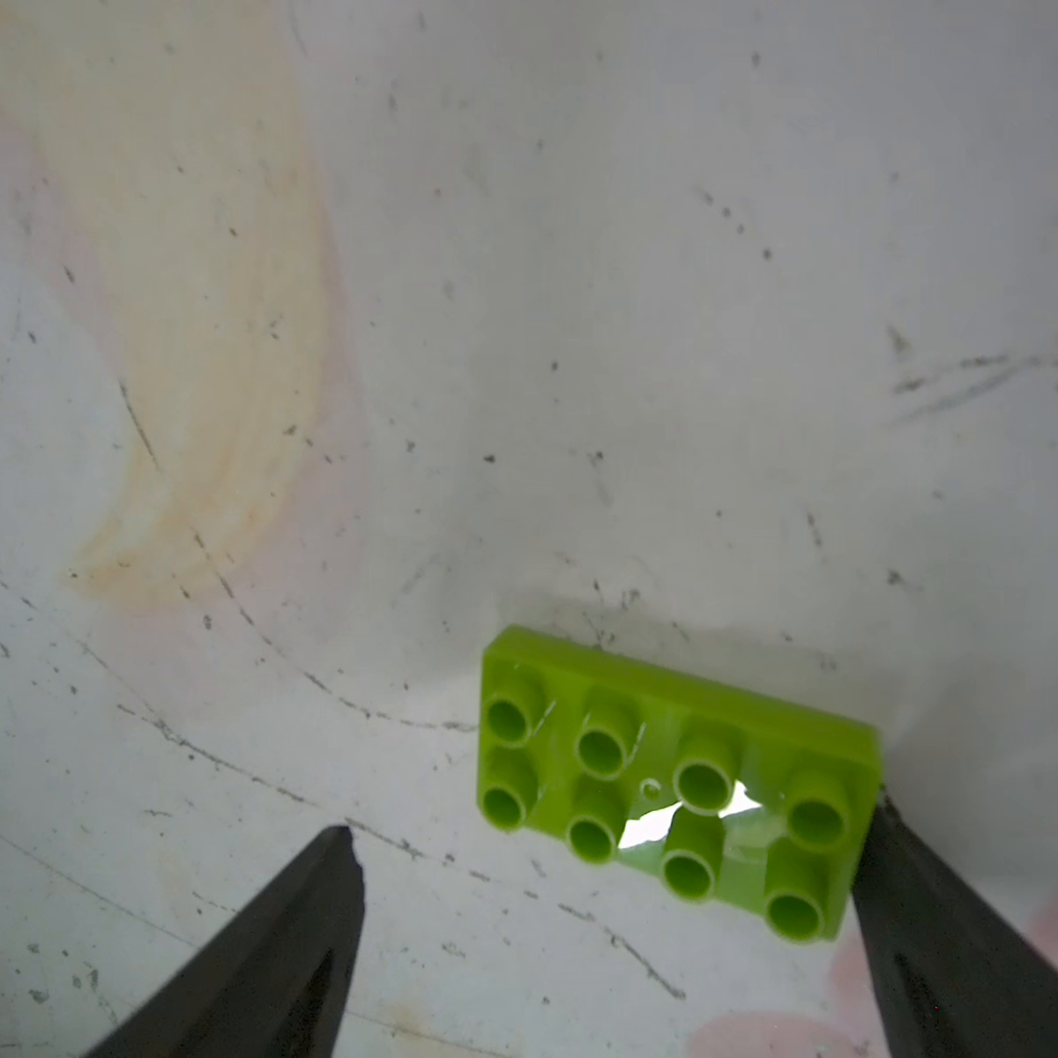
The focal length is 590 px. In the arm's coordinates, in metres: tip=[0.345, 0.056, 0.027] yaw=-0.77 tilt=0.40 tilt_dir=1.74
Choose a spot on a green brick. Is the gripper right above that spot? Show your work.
Green brick: pixel (612, 740)
Spot straight below the gripper: (609, 844)
Gap right in the picture ≈ 0.000 m
Gap up in the picture ≈ 0.016 m
Picture right, in the arm's axes = (cos(yaw), sin(yaw)) = (cos(-0.77), sin(-0.77)) = (0.718, -0.696)
Picture up, in the arm's axes = (-sin(yaw), cos(yaw)) = (0.696, 0.718)
Move = gap right × picture right + gap up × picture up = 0.000 × (0.718, -0.696) + 0.016 × (0.696, 0.718) = (0.011, 0.011) m
Goal = tip + move = (0.345, 0.056) + (0.011, 0.011) = (0.356, 0.067) m
Distance to move = √(0.011² + 0.011²) = 0.016 m
Lined up (within 0.02 m)? 0.016 < 0.02, so yes
